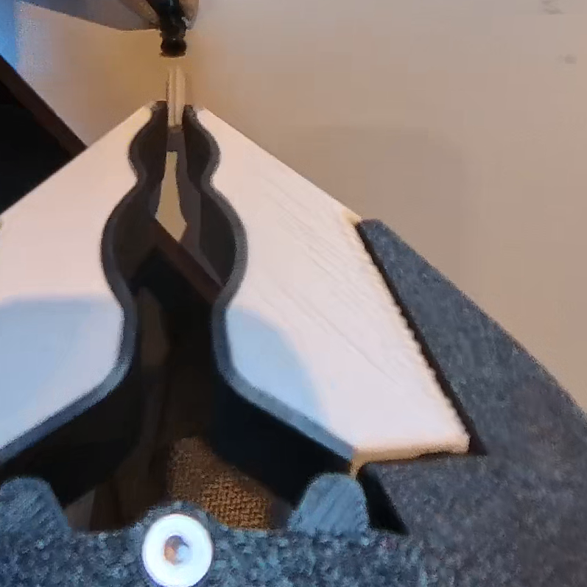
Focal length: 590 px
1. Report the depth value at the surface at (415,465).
That's 72 millimeters.
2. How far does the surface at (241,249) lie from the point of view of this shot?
Close to 93 millimeters.
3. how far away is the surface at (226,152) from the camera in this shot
It's roughly 112 millimeters from the lens.
